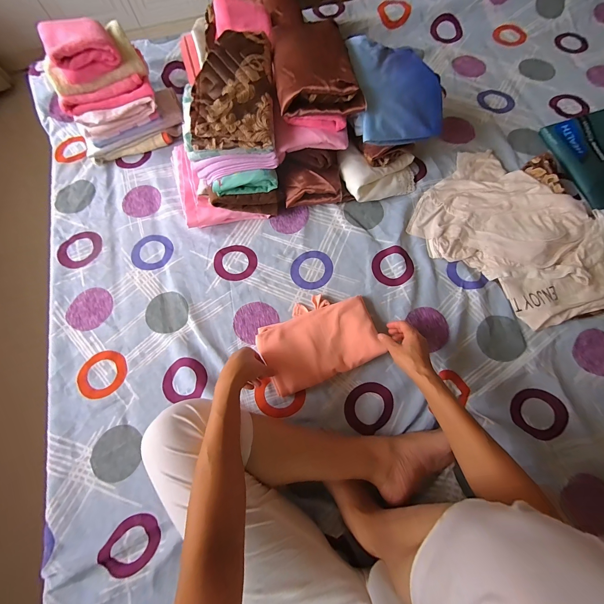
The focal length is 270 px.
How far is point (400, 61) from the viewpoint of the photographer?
0.536 meters

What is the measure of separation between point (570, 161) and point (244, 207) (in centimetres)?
76.1

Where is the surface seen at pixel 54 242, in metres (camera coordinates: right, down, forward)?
(-0.565, -0.137, 0.618)

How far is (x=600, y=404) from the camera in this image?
1.651 ft

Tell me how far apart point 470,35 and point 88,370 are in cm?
130.5

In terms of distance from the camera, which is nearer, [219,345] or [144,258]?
[219,345]

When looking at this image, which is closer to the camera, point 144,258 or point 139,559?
point 139,559

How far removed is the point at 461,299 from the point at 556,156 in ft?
1.454

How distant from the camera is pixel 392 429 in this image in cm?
50.2

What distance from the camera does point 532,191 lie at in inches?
23.21

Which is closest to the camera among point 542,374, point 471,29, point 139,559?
point 139,559

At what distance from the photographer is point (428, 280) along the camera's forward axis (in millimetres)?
582

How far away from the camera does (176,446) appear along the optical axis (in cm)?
35.3

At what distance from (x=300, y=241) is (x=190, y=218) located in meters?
0.244

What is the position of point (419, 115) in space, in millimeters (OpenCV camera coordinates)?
(225, -357, 518)

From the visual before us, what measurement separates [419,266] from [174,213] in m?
0.577

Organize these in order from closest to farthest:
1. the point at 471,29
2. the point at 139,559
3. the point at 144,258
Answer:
the point at 139,559
the point at 144,258
the point at 471,29

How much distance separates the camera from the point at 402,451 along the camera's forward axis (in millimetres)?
451

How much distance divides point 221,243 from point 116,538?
565mm

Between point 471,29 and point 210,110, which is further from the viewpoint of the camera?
point 471,29

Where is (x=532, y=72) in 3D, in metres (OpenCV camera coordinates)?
(0.626, -0.624, 0.735)

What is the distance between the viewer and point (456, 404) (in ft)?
1.287

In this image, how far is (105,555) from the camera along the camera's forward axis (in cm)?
44.2
